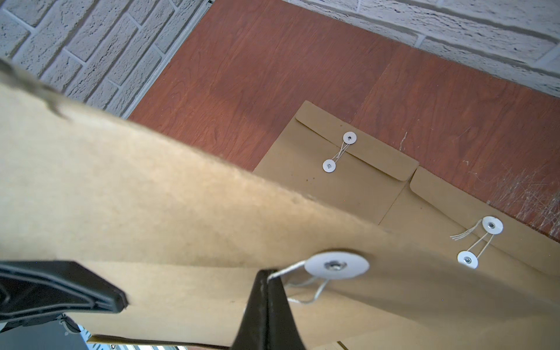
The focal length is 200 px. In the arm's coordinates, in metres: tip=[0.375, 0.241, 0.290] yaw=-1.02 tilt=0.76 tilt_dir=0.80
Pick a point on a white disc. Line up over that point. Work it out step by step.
White disc: pixel (336, 265)
Spot straight below the gripper: (305, 244)
Gap right in the picture ≈ 0.030 m
Gap up in the picture ≈ 0.011 m, ignoring height (the point only appears below the landing spot because of the viewpoint)
Picture right, in the arm's axes = (cos(yaw), sin(yaw)) = (cos(-1.02), sin(-1.02)) = (0.523, -0.852)
Picture up, in the arm's axes = (-sin(yaw), cos(yaw)) = (0.852, 0.523)
Move = gap right * picture right + gap up * picture up = 0.030 * (0.523, -0.852) + 0.011 * (0.852, 0.523) = (0.025, -0.020) m
Goal = tip + move = (0.375, 0.241) + (0.025, -0.020) = (0.400, 0.221) m
Distance to move = sqrt(0.025^2 + (-0.020)^2) = 0.032 m
Lined up already (within 0.02 m)? 0.032 >= 0.02, so no
